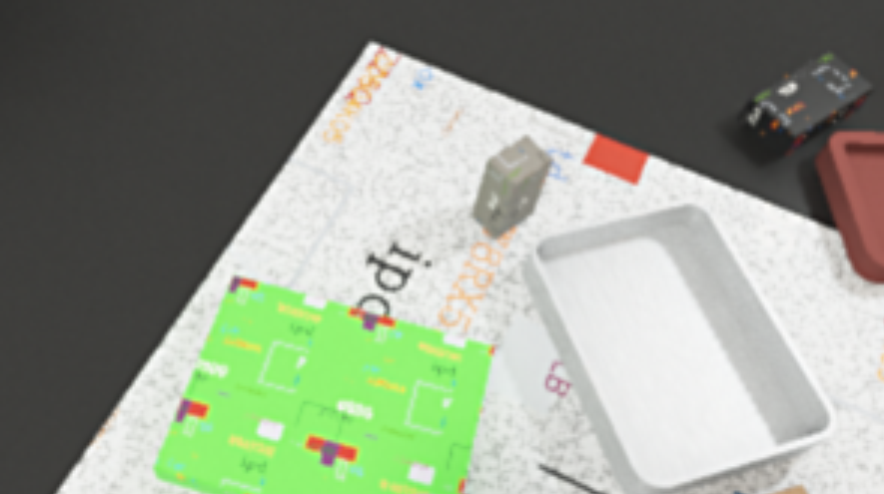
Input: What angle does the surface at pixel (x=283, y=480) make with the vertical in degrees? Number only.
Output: 90
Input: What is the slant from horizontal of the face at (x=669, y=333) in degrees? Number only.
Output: 0
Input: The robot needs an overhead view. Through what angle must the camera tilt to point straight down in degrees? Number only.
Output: 34
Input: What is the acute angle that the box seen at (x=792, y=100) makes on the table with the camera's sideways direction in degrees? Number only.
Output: 38
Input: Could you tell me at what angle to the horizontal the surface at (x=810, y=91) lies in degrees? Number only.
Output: 0
